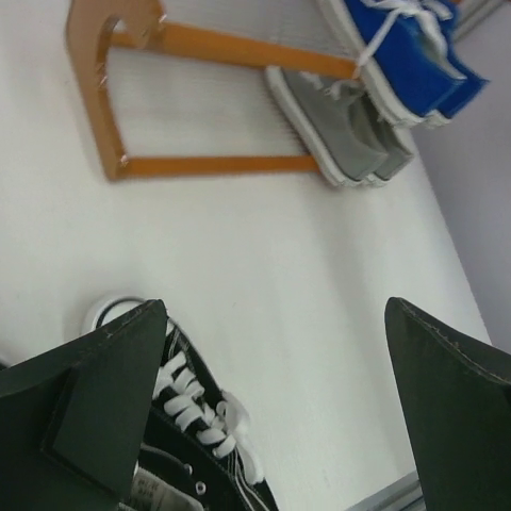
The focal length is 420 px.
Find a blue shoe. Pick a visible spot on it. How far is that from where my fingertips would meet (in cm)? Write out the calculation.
Where the fingertips would meet: pixel (274, 309), depth ≈ 14.9 cm
Blue shoe: pixel (409, 80), depth ≈ 43.6 cm
Forward = object depth − fingertip depth = 43.6 − 14.9 = 28.7 cm
Right of the fingertips ≈ 14.4 cm
Down from the fingertips ≈ -20.5 cm
Distance = √(forward² + right² + down²) = √(28.7² + 14.4² + (-20.5)²) = 38.1 cm
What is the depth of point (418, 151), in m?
0.88
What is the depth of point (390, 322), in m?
0.14
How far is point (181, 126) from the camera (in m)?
0.50
